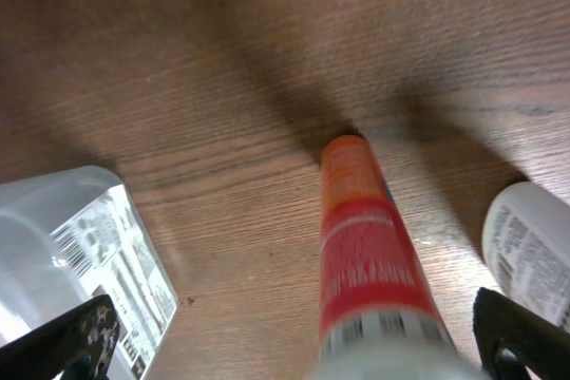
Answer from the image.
Which half of the photo, left or right, would you crop off to keep the small white bottle at x=553, y=257? Answer: left
Swiping the small white bottle at x=553, y=257 toward the gripper: left or right, from the camera's view? Answer: left
